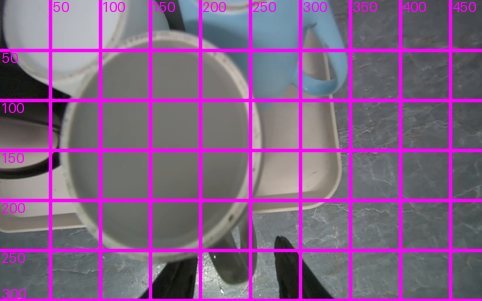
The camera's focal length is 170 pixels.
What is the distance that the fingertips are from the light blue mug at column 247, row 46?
9.9 centimeters

